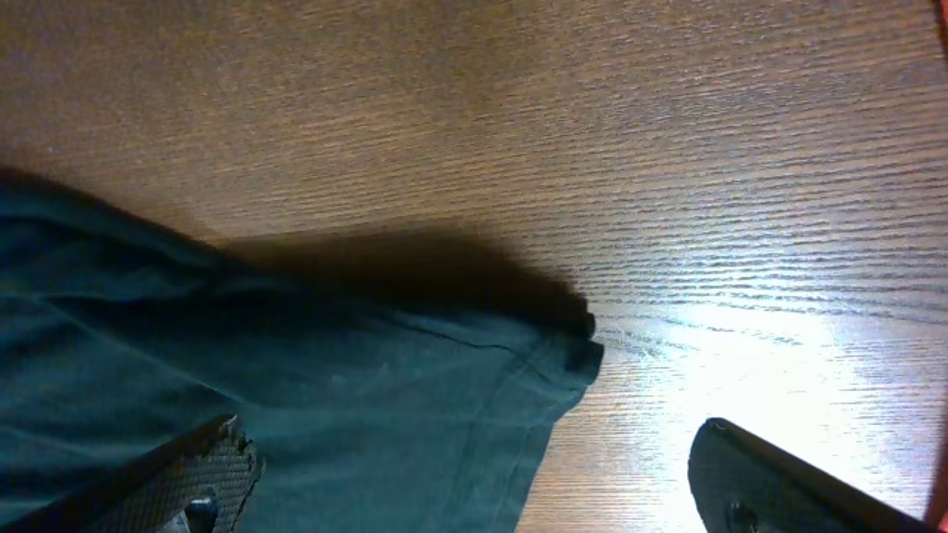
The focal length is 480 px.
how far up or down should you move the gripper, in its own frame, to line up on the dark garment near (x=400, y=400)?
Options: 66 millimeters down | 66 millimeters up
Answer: 66 millimeters down
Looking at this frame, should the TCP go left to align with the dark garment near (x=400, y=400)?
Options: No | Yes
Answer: Yes
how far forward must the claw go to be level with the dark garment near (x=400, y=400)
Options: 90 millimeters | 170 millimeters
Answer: 90 millimeters
